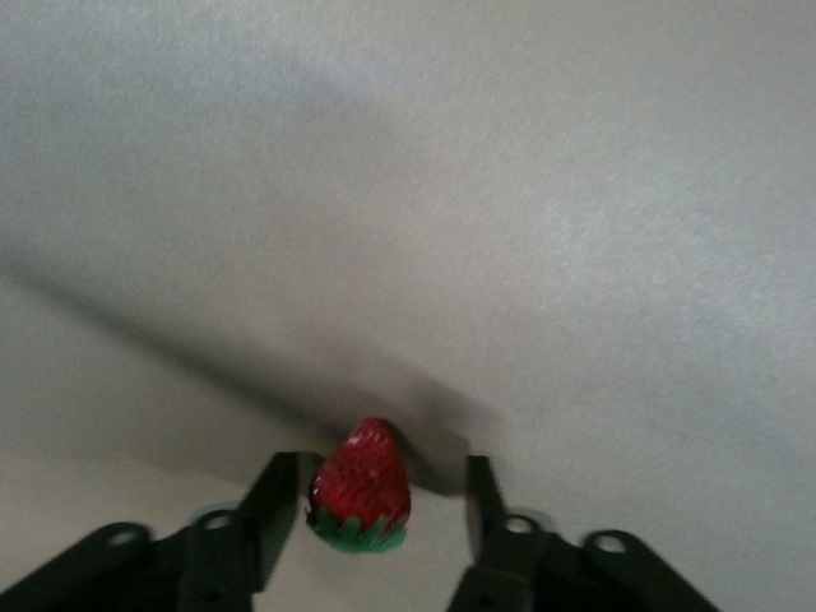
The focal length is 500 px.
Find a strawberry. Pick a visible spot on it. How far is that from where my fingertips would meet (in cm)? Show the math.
Where the fingertips would meet: pixel (381, 498), depth: about 16.4 cm
Strawberry: pixel (358, 490), depth: about 12.9 cm
Forward = object depth - fingertip depth = 12.9 - 16.4 = -3.5 cm
Right of the fingertips: about -0.4 cm
Down from the fingertips: about -1.6 cm
Straight-line distance = sqrt(forward^2 + right^2 + down^2) = sqrt((-3.5)^2 + (-0.4)^2 + (-1.6)^2) = 3.9 cm
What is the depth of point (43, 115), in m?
0.132
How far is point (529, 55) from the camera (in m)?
0.129
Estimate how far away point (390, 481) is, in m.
0.134
